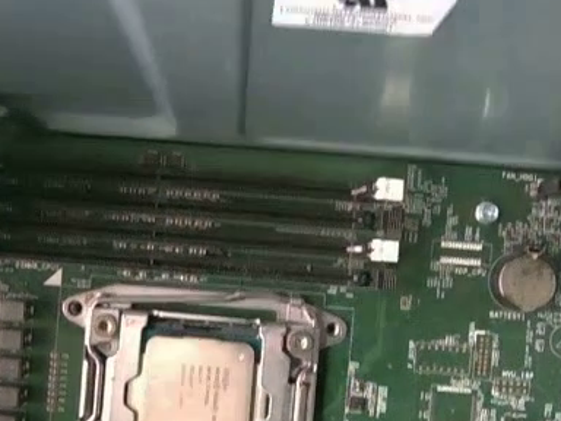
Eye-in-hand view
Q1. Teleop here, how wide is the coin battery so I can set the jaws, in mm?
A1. around 23mm

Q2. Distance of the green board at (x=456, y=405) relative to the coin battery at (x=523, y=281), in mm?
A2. around 51mm

